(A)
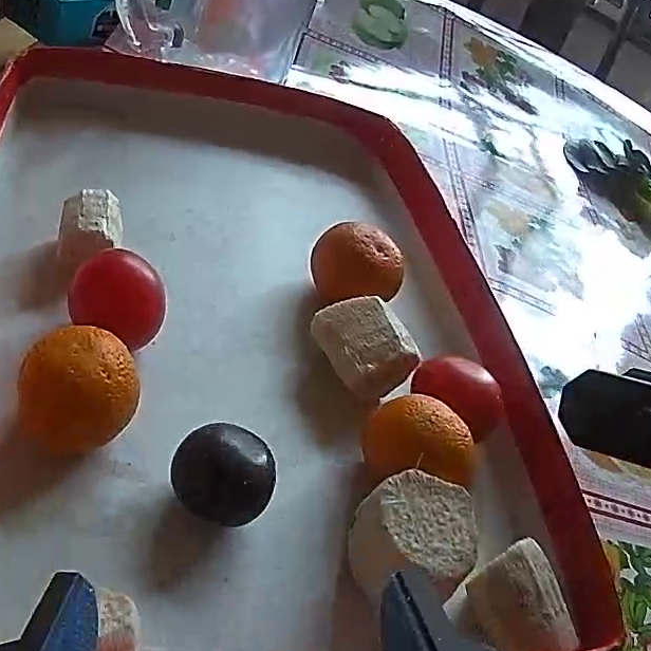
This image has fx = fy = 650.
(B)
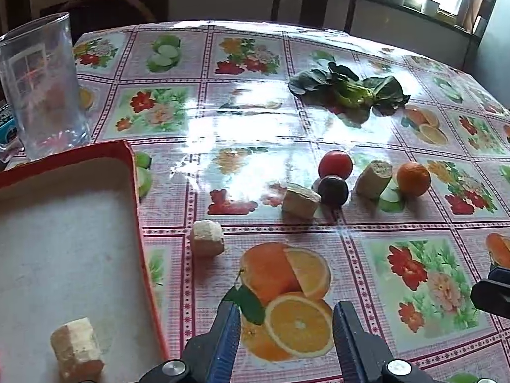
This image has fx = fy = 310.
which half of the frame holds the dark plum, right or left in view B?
Right.
